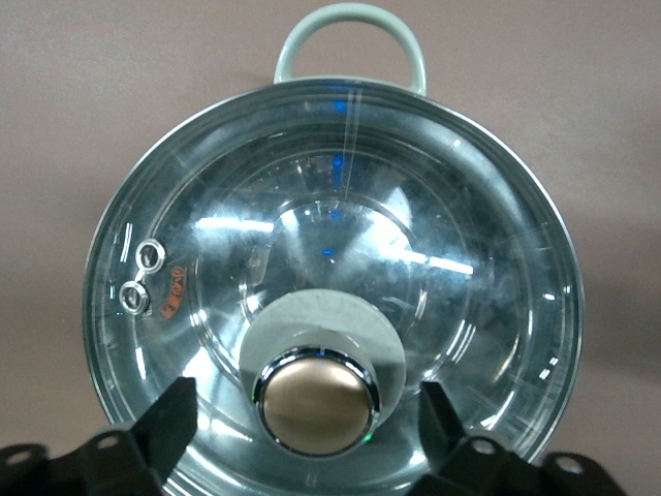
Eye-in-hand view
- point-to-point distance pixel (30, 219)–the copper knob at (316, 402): 0.319 metres
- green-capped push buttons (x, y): green-capped push buttons not found
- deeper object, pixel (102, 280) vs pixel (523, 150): pixel (523, 150)
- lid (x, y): (342, 228)
